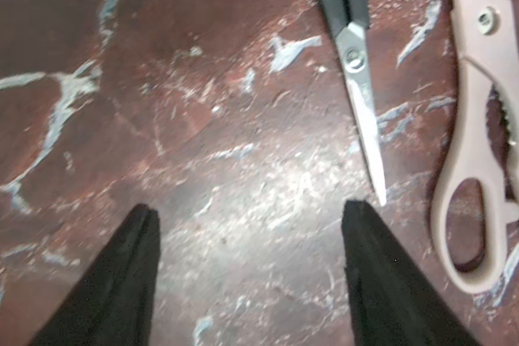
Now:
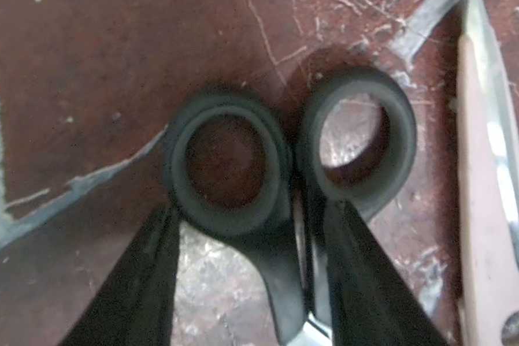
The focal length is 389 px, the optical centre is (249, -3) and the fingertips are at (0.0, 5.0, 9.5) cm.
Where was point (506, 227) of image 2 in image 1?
out of view
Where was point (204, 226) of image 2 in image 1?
out of view
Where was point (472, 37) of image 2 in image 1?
out of view
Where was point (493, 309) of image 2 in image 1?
[472, 3]
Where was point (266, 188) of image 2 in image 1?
out of view
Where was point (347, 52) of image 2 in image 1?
out of view
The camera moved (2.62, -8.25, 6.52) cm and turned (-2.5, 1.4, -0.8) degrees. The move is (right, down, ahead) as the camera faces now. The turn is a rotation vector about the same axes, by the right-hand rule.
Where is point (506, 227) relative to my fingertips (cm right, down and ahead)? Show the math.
In image 1: out of view, so can't triangulate
Depth by eye ≈ 10.4 cm
Right of the camera ≈ 6.9 cm
Down from the camera ≈ 5.8 cm
Offset = (right, down, depth) − fingertips = (6.9, 5.8, 10.4) − (0.0, 5.0, 9.5) = (6.9, 0.8, 0.9) cm
Would closing now pinch that exact spot? no
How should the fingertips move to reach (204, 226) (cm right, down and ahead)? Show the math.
In image 1: out of view, so can't triangulate
Depth by eye ≈ 9.7 cm
Right of the camera ≈ -1.1 cm
Down from the camera ≈ 5.3 cm
Offset = (right, down, depth) − fingertips = (-1.1, 5.3, 9.7) − (0.0, 5.0, 9.5) = (-1.1, 0.3, 0.2) cm
Would closing now pinch that exact spot? yes
